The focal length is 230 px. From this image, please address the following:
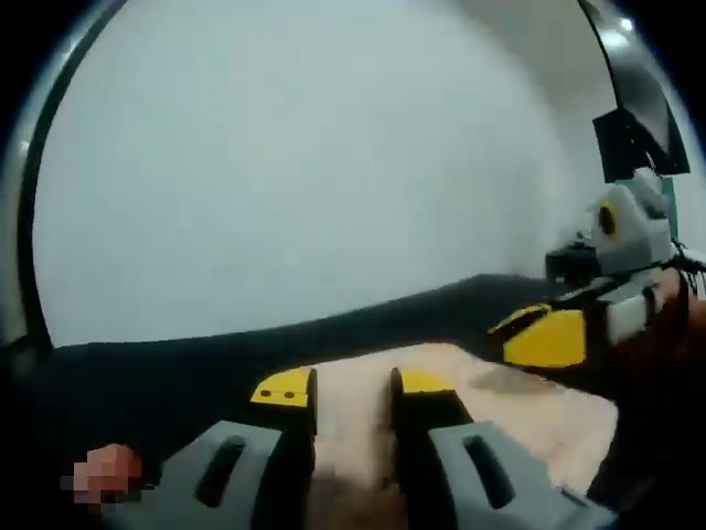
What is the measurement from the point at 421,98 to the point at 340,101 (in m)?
0.240

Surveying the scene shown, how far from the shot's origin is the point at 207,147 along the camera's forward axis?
0.297m

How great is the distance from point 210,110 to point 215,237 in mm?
236

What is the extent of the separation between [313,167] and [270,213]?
11.4 centimetres

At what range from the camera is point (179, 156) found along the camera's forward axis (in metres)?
0.274

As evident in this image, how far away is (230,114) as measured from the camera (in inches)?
11.93

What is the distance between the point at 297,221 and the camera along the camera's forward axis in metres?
0.386

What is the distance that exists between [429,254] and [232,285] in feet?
1.381

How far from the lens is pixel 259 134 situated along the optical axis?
1.100 ft

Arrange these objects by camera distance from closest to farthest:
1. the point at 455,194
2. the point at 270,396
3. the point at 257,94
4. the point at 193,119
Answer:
the point at 270,396
the point at 193,119
the point at 257,94
the point at 455,194

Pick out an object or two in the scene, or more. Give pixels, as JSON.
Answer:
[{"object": "dark counter", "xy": [166, 375]}, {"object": "towel", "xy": [519, 403]}]

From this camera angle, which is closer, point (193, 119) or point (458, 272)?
point (193, 119)

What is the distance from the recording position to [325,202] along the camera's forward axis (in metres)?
0.405

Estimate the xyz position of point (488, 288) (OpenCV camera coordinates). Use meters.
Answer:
(0.307, 0.054, 0.488)

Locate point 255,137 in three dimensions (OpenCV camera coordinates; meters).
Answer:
(-0.177, -0.221, 0.332)

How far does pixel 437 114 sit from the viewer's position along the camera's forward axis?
502mm

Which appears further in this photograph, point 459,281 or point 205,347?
point 459,281

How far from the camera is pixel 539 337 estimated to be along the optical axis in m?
0.092
